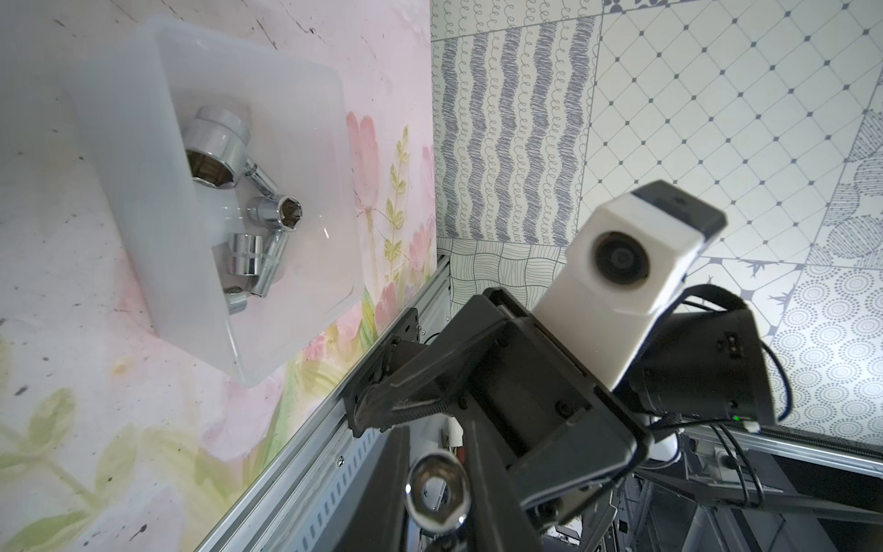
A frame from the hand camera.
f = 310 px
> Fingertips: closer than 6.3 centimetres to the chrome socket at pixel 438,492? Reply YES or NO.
YES
